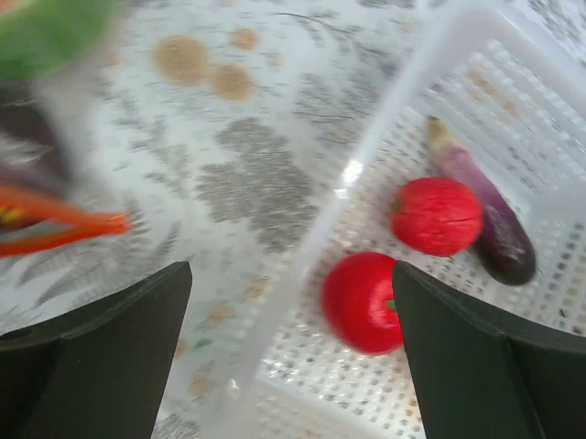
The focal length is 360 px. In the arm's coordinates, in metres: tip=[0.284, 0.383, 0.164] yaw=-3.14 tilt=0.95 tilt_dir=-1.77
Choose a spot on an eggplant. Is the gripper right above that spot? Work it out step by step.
Eggplant: pixel (485, 215)
Spot straight below the gripper: (241, 256)
Gap right in the image ≈ 0.199 m
Gap up in the image ≈ 0.035 m
Image right, in the arm's axes = (cos(yaw), sin(yaw)) = (cos(-3.14), sin(-3.14)) = (-1.000, -0.002)
Image up, in the arm's axes = (-sin(yaw), cos(yaw)) = (0.002, -1.000)
Move = gap right * image right + gap up * image up = 0.199 * (-1.000, -0.002) + 0.035 * (0.002, -1.000) = (-0.199, -0.035) m
New position = tip + move = (0.284, 0.383) + (-0.199, -0.035) = (0.085, 0.348) m
Length of the move = sqrt((-0.199)^2 + (-0.035)^2) = 0.202 m
Lined up (within 0.02 m)? 0.202 >= 0.02, so no
